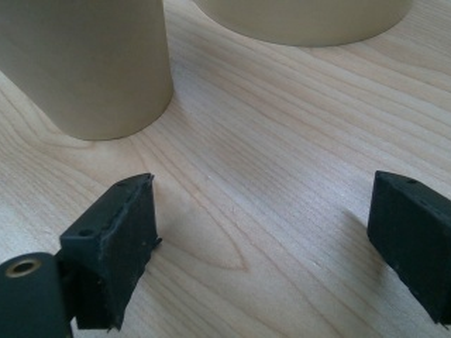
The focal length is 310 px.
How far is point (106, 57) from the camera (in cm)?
9.0
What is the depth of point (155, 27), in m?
0.101
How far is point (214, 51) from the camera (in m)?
0.148
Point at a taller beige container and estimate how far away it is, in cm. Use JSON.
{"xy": [298, 23], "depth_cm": 13.9}
